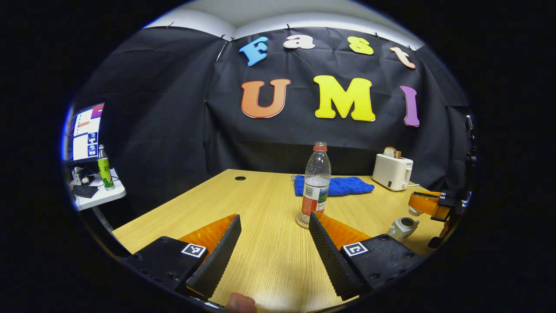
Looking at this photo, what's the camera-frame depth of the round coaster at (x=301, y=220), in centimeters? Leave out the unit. 29.6
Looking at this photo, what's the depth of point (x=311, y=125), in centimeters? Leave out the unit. 65.2
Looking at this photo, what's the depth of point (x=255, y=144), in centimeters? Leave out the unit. 72.4
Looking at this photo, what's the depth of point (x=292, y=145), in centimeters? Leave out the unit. 68.3
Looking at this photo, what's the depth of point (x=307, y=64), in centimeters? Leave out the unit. 61.5
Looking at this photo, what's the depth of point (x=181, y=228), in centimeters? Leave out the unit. 22.2
